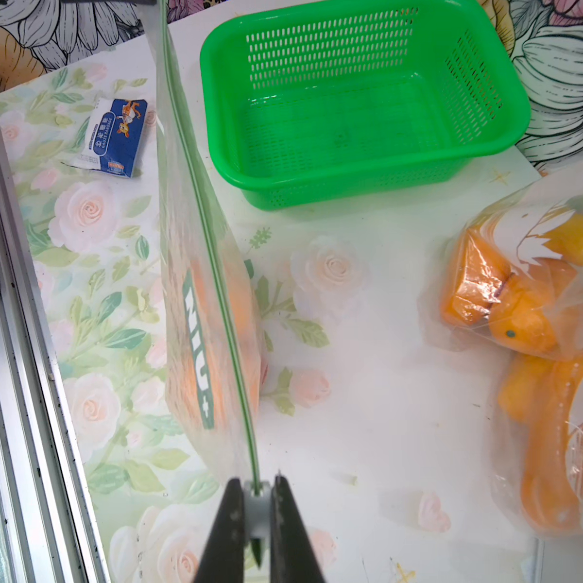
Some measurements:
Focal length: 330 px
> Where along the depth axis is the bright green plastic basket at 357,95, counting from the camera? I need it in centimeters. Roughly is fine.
Somewhere near 51 centimeters.
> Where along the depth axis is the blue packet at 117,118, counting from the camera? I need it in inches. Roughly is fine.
Approximately 19 inches.
